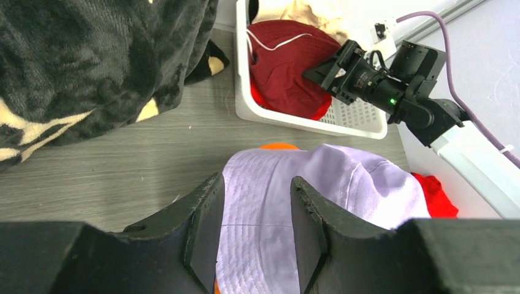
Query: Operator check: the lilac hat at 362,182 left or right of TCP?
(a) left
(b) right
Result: b
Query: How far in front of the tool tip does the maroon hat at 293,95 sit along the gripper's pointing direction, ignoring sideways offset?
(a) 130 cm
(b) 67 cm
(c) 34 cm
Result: c
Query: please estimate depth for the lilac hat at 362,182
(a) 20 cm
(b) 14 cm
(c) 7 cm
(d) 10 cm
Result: a
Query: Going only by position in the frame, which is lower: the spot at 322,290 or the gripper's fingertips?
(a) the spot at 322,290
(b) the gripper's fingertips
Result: a
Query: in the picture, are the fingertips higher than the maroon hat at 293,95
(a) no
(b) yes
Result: a
